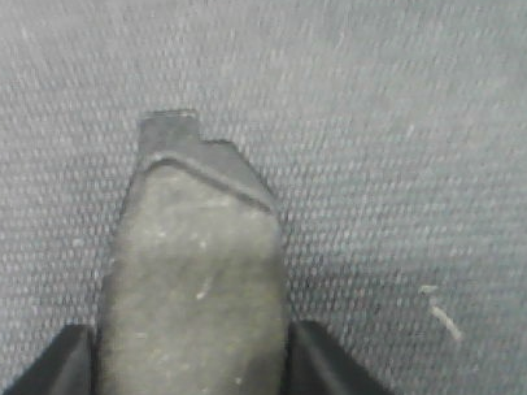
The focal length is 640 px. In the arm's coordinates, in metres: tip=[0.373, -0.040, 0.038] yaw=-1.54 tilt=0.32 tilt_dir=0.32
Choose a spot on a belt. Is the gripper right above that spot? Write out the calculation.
Belt: at (197, 326)
Going straight down, the gripper lands at: (194, 365)
Error right in the picture ≈ 0.001 m
Error up in the picture ≈ 0.008 m
Picture right, in the arm's axes = (cos(yaw), sin(yaw)) = (cos(-1.54), sin(-1.54)) = (0.031, -1.000)
Picture up, in the arm's axes = (-sin(yaw), cos(yaw)) = (1.000, 0.031)
Move = error right * picture right + error up * picture up = 0.001 * (0.031, -1.000) + 0.008 * (1.000, 0.031) = (0.008, -0.001) m
New position = tip + move = (0.373, -0.040) + (0.008, -0.001) = (0.381, -0.041) m
Length of the move = sqrt(0.008^2 + (-0.001)^2) = 0.008 m
Lined up (within 0.02 m)? 0.008 < 0.02, so yes
